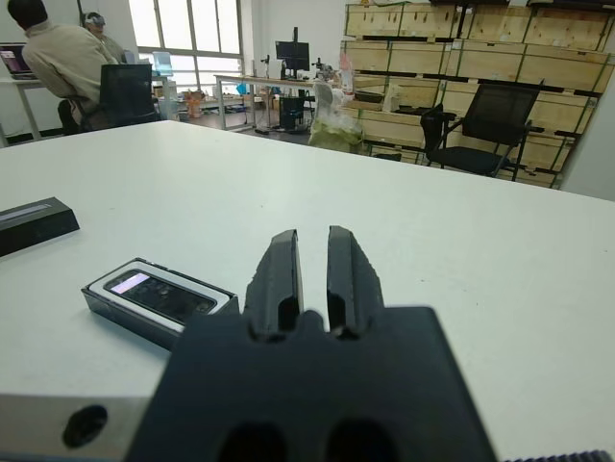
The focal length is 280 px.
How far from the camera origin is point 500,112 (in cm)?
199.6

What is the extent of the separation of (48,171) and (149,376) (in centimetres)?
51.5

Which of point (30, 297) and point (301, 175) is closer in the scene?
point (30, 297)

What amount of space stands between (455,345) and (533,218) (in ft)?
1.084

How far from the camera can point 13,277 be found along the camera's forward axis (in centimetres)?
24.2

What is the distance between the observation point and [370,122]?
272.5cm

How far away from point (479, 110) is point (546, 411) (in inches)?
96.34

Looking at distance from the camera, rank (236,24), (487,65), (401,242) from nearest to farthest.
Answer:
(401,242) < (487,65) < (236,24)

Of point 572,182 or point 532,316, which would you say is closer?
point 532,316

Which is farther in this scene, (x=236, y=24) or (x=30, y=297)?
(x=236, y=24)

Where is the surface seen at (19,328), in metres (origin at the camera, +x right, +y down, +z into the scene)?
(-0.212, 0.058, 0.196)

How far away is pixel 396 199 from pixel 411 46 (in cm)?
272.5

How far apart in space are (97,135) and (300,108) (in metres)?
3.560

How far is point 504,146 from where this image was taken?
2.065m

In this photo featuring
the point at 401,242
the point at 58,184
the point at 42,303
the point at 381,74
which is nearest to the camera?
the point at 42,303

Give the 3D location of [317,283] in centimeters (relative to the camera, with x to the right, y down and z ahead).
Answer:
(0.0, 3.4, 26.3)

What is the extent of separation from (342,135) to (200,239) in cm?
248.4

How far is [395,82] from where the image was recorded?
2.635 metres

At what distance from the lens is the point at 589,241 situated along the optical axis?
0.373m

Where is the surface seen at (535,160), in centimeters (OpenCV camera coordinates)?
(173.6, -69.0, 225.3)

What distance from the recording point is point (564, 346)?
0.214 m

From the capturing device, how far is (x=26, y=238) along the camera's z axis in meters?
0.280

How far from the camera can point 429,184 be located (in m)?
0.534
